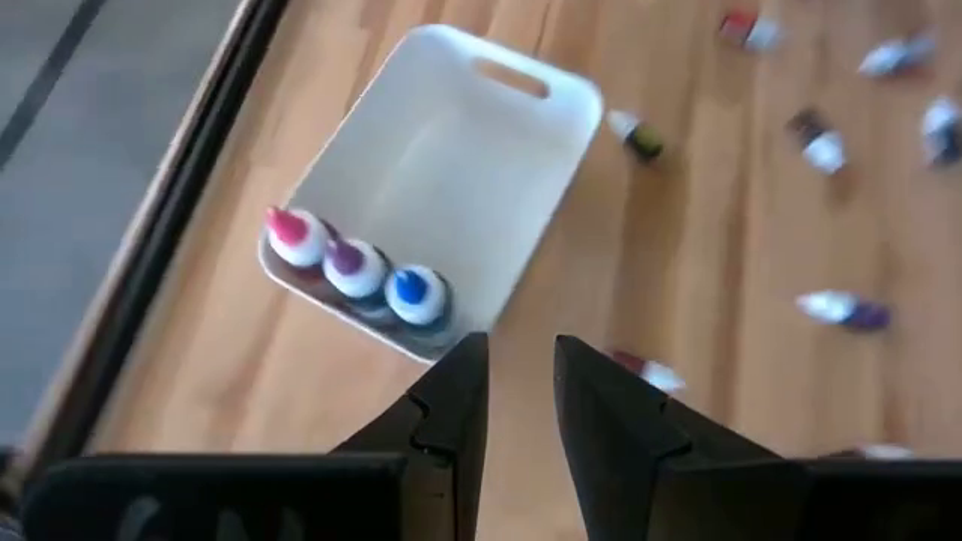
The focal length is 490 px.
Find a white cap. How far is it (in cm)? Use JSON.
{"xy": [827, 305], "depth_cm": 31.9}
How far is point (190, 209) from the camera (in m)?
0.367
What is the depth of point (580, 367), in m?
0.088
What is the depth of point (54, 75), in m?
1.468
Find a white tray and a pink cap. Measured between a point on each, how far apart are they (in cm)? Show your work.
White tray: pixel (439, 175), depth ≈ 37.1 cm
Pink cap: pixel (289, 226), depth ≈ 24.2 cm
Difference across the image ≈ 8.2 cm
Depth difference = 37.1 - 24.2 = 12.9 cm
Distance = √(difference across the image² + depth difference²) = √(8.2² + 12.9²) = 15.3 cm
